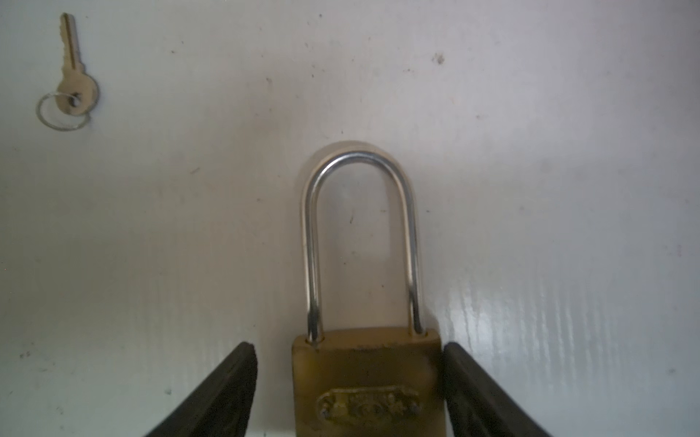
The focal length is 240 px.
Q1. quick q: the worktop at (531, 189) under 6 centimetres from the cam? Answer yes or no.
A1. no

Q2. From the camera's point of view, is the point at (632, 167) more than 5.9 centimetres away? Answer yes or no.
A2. yes

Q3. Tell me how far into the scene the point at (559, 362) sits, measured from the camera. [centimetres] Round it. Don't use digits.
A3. ten centimetres

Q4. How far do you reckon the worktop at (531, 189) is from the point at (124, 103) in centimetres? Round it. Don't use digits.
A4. eighteen centimetres

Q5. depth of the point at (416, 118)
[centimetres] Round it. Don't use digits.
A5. ten centimetres

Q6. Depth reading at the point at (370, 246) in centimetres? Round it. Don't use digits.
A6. ten centimetres

